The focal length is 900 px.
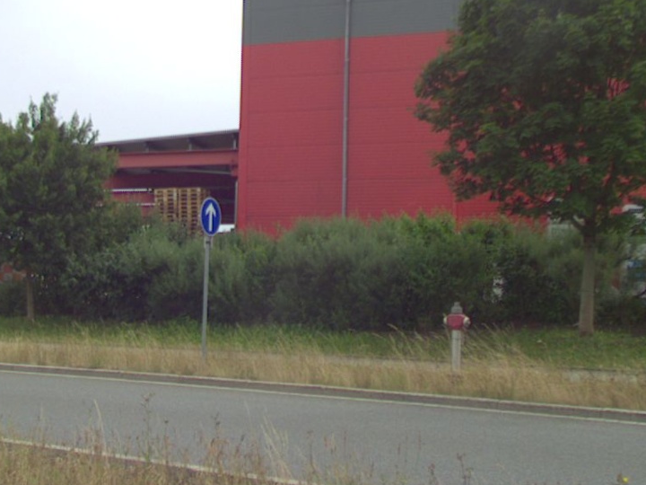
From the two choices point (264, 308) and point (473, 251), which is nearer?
point (473, 251)

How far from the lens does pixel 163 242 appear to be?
25235mm

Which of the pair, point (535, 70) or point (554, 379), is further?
point (535, 70)

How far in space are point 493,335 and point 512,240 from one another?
3259mm

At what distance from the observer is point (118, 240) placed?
25956 mm

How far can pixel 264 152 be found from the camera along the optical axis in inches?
1204

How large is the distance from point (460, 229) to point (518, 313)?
289cm

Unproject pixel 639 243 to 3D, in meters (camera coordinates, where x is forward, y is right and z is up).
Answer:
(21.87, 7.07, -0.06)

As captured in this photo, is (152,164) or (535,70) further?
(152,164)

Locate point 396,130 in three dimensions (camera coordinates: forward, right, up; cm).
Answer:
(2994, 227, 351)

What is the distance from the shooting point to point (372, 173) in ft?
98.2

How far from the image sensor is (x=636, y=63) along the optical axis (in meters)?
17.3

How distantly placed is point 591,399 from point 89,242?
17.8 meters

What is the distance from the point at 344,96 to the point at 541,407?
21.1 m

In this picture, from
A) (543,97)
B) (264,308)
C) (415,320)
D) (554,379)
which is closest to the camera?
(554,379)

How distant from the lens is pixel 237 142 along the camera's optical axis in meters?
30.7

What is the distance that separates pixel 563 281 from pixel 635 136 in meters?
5.36

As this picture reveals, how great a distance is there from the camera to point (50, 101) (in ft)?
81.7

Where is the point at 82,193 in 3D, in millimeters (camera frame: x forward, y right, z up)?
(24334, -6694, 1340)

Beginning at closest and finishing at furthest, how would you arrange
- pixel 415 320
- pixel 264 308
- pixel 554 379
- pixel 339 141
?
1. pixel 554 379
2. pixel 415 320
3. pixel 264 308
4. pixel 339 141

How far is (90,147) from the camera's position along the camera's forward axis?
25671mm

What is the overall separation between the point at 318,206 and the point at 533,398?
19966 mm

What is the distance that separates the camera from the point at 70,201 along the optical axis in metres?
23.7
